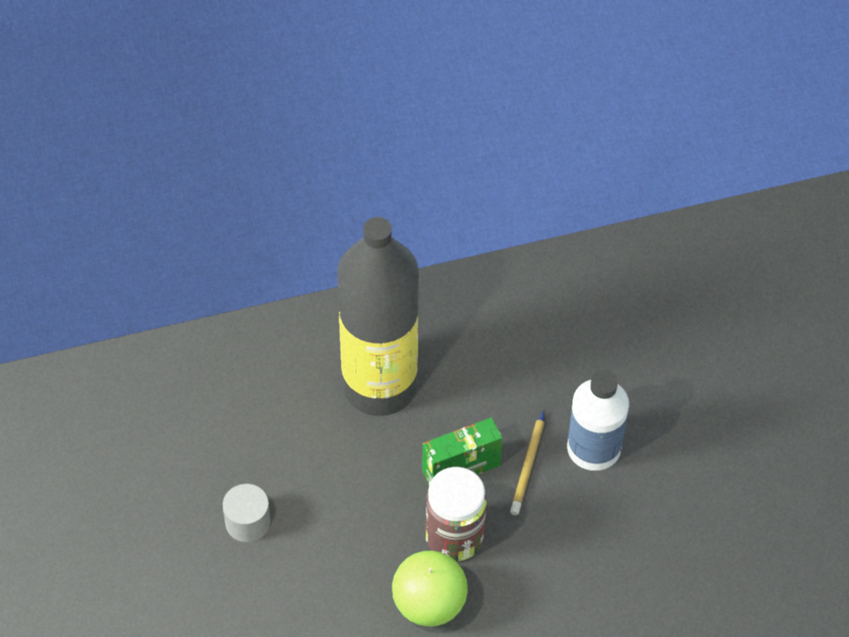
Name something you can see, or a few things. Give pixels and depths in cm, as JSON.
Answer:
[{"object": "jar", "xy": [456, 513], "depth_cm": 221.0}, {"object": "box", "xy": [463, 449], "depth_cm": 230.3}]

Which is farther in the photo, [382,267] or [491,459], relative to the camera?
[491,459]

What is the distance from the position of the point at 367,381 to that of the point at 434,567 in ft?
0.81

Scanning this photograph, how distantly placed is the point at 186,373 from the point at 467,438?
35.8cm

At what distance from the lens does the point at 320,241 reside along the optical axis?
11.247 ft

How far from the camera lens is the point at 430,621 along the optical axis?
221.5cm

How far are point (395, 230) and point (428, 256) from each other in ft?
0.25

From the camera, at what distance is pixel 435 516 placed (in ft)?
7.31

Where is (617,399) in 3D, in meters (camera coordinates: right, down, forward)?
(0.213, 0.089, 2.277)

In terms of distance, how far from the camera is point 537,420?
7.845 feet

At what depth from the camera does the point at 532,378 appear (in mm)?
2433

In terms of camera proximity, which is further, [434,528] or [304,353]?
[304,353]

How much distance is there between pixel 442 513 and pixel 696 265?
0.52 m

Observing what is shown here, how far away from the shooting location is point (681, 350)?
2.46m

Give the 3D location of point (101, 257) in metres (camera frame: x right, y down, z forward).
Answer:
(-0.534, -0.101, 3.406)

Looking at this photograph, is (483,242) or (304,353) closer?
(304,353)

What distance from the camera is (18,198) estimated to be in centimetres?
347.2

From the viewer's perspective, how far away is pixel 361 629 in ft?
7.39
